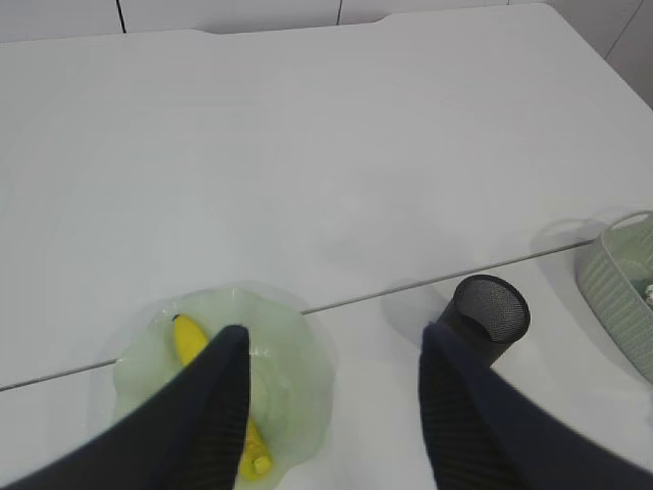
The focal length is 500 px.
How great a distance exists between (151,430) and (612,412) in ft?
2.169

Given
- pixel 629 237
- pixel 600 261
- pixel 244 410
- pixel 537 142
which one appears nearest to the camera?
pixel 244 410

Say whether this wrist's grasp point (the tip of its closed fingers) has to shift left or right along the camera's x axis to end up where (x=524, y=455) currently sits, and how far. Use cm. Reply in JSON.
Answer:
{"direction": "right", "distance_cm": 2.4}

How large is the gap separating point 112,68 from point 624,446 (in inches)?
35.58

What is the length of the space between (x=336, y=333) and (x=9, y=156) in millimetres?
516

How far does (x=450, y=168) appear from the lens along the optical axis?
31.63 inches

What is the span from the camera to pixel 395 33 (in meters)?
1.012

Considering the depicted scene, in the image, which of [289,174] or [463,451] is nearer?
[463,451]

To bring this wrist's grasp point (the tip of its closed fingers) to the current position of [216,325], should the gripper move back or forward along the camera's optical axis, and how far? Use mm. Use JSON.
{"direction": "forward", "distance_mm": 443}

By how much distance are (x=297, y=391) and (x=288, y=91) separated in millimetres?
522

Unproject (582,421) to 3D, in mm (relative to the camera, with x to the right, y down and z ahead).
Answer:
(295, 223, 585)

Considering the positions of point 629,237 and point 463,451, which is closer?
point 463,451

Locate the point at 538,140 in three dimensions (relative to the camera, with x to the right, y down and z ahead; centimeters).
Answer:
(36.4, -15.1, 87.0)

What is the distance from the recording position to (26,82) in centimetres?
79.6

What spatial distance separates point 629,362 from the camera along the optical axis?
0.638 metres

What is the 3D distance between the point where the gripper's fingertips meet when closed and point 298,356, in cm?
44.9

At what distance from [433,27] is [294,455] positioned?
0.870m

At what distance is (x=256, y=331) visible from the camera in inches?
22.61

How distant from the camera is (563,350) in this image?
2.088 ft

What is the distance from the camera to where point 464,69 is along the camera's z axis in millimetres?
967

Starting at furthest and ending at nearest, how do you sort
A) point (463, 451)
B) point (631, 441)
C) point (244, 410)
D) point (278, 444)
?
point (631, 441)
point (278, 444)
point (244, 410)
point (463, 451)

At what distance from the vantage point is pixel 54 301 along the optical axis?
589mm

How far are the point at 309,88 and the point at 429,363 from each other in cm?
81.7

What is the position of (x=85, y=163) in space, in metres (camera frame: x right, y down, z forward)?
(-0.342, -0.091, 0.715)

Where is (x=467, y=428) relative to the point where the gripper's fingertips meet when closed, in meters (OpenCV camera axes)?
(0.022, 0.002, -0.034)

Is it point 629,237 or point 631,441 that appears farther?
point 629,237

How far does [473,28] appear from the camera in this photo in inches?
41.69
